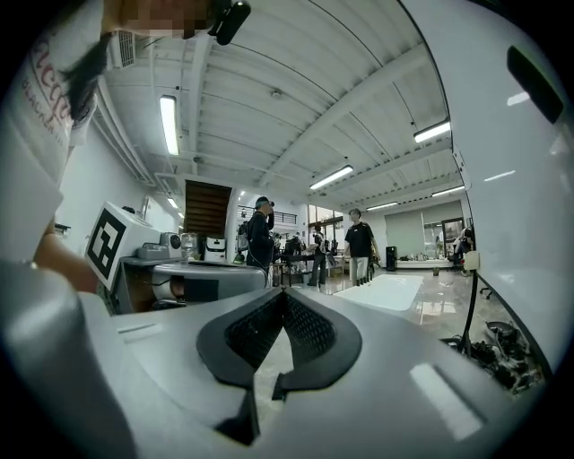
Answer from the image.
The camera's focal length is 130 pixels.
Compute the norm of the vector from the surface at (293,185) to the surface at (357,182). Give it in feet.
5.7

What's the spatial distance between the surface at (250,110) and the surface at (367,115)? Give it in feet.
5.4

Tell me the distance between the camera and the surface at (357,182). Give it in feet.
10.0

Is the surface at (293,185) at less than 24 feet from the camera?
Yes

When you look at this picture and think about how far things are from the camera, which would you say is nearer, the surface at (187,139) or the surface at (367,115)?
surface at (367,115)

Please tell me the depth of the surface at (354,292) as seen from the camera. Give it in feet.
4.3

